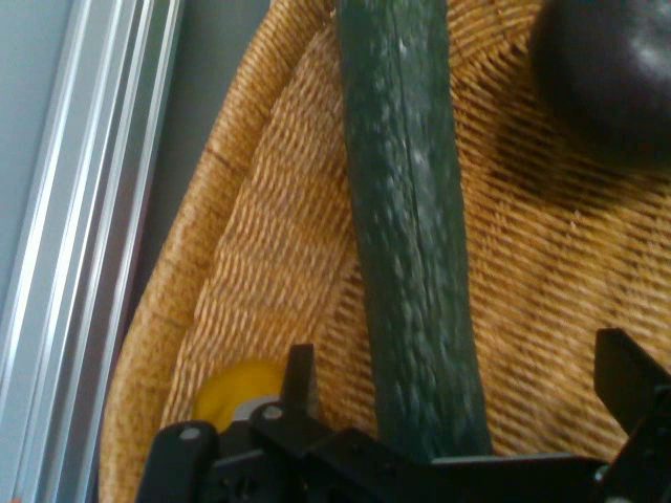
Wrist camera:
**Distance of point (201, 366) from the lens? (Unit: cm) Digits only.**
26.0

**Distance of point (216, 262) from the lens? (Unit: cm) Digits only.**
26.1

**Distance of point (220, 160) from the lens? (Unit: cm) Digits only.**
25.3

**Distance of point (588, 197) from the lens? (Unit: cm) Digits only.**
25.8

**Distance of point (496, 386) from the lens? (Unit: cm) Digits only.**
25.7

